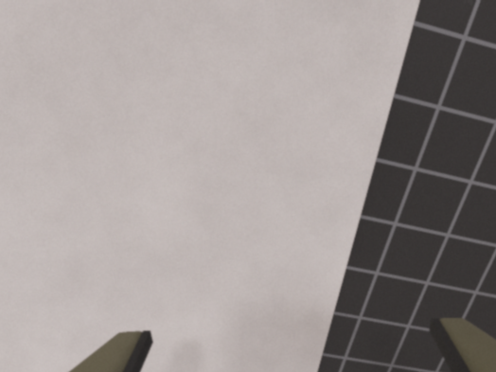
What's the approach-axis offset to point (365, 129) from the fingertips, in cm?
Approximately 6.1 cm.
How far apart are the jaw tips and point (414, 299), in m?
Approximately 0.090 m.
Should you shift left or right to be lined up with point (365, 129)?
Right.
